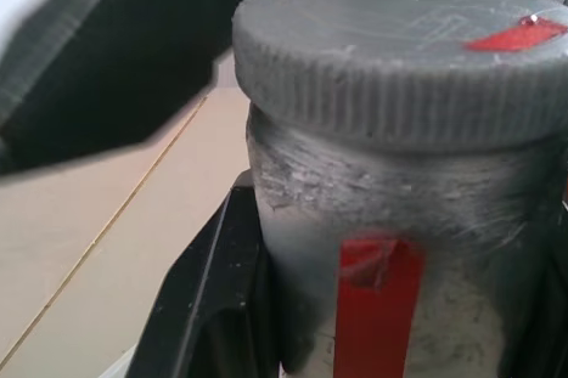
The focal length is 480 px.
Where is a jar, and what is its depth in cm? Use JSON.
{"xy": [411, 253], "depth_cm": 5.6}
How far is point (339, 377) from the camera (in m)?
0.065
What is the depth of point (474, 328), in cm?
6.3
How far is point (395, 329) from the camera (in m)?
0.061
